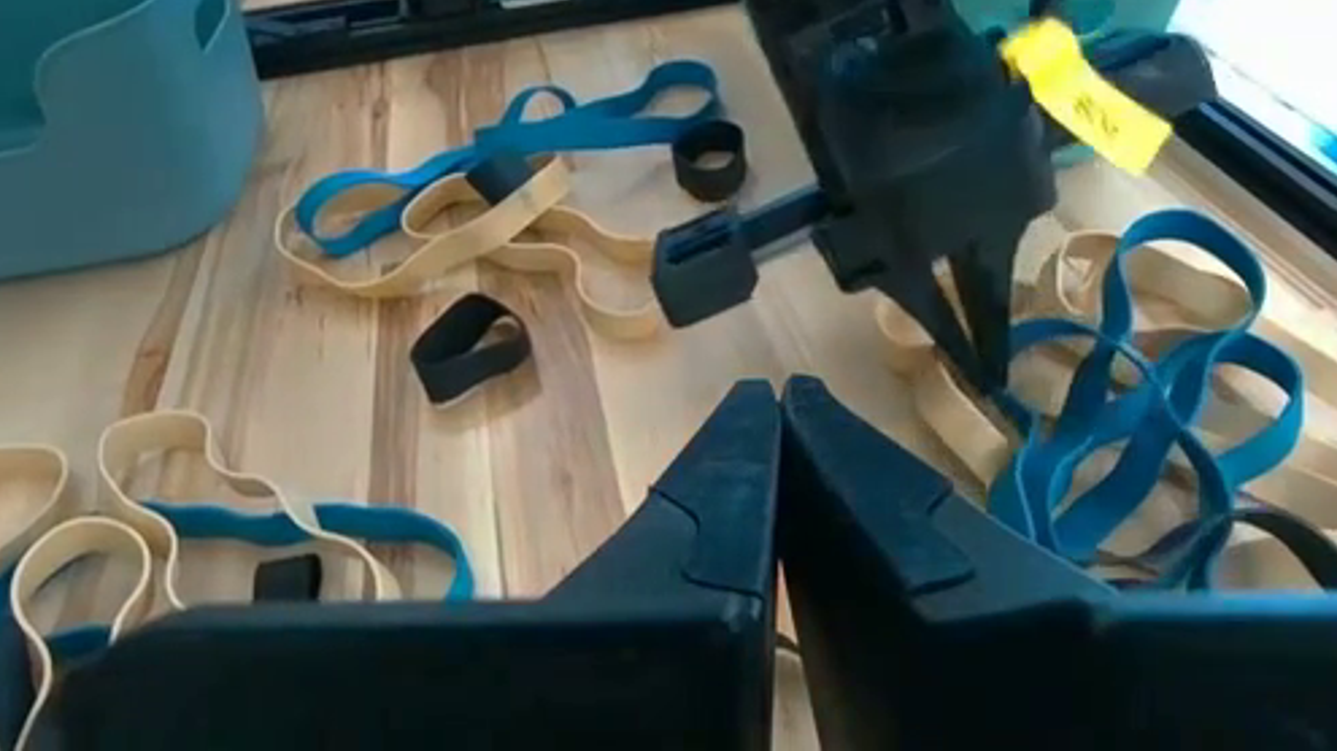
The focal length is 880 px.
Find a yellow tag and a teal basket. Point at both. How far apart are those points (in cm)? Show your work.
Yellow tag: at (1119, 128), depth ~ 23.5 cm
Teal basket: at (44, 98), depth ~ 34.6 cm
Gap in the image plane ~ 37.6 cm
Depth gap = 34.6 - 23.5 = 11.1 cm
Total distance = sqrt(gap in the image plane**2 + depth gap**2) = sqrt(37.6**2 + 11.1**2) = 39.2 cm
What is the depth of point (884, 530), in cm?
6.7
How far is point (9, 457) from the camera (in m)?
0.321
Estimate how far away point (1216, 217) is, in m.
0.397
